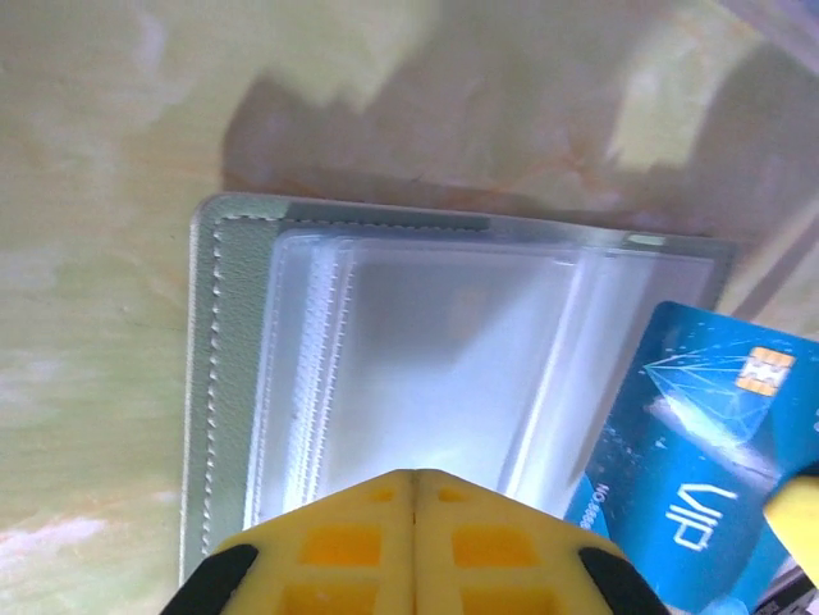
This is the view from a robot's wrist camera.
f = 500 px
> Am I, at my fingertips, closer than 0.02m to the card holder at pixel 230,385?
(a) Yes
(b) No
(b)
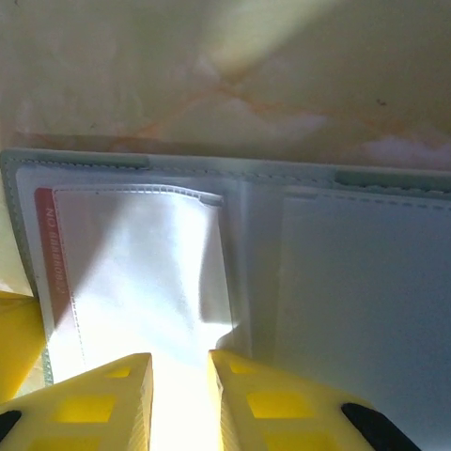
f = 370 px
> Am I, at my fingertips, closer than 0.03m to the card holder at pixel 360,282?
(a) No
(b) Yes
(a)
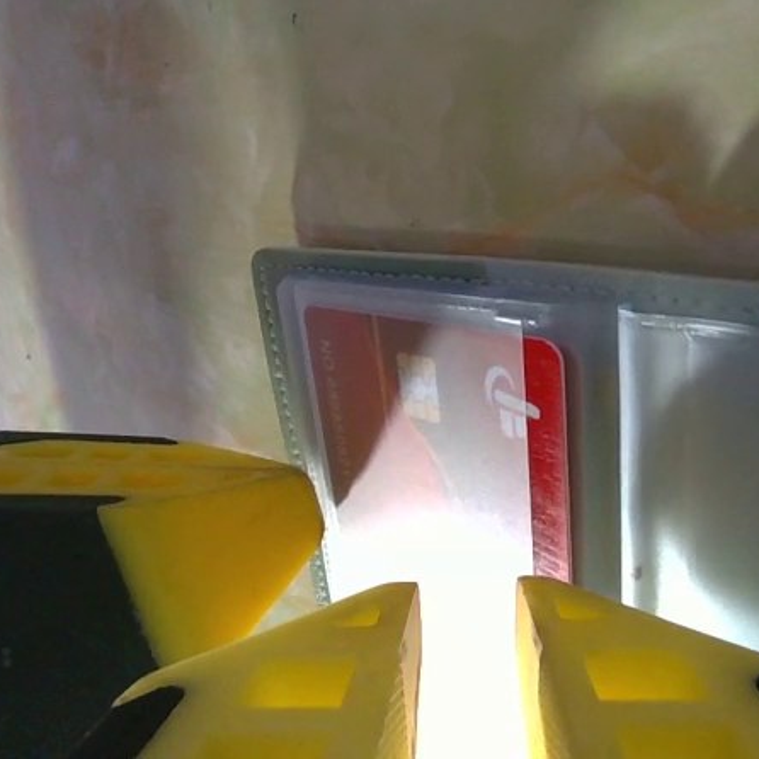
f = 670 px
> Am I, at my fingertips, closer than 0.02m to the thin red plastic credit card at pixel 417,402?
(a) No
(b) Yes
(a)
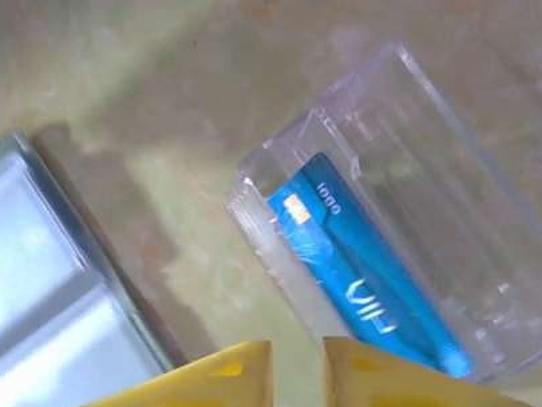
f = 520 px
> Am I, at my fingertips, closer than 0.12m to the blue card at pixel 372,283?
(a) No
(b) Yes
(b)
